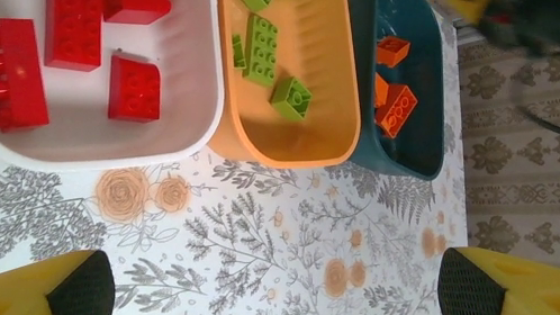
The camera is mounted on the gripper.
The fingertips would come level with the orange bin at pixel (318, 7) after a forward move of 0.393 metres.
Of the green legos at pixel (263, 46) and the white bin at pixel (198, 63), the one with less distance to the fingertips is the white bin.
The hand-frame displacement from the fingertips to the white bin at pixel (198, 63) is 0.054 metres to the left, 0.040 metres down and 0.238 metres forward.
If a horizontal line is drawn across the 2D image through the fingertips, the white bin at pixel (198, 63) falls above it.
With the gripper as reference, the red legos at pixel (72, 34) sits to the left.
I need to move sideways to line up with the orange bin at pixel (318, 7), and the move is 0.051 metres to the right.
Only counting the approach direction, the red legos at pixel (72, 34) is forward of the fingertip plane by 0.210 metres.
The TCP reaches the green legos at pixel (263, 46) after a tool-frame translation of 0.006 metres to the left, 0.060 metres down and 0.341 metres forward.
